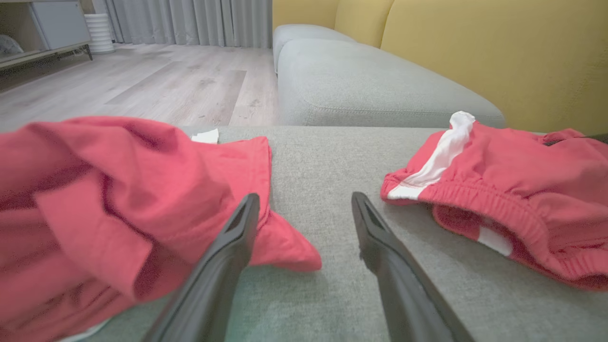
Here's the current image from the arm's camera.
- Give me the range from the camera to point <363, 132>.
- I'd estimate 12.2 in.
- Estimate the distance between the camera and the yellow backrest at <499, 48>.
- I'd say 25.7 in.
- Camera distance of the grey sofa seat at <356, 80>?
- It's 23.1 in away.
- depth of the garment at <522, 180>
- The depth is 5.1 in.
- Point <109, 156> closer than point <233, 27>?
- Yes.
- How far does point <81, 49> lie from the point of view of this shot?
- Roughly 82.8 in from the viewpoint.
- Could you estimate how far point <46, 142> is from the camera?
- About 3.1 in.
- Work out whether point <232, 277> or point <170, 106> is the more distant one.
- Point <170, 106>, I'd say.
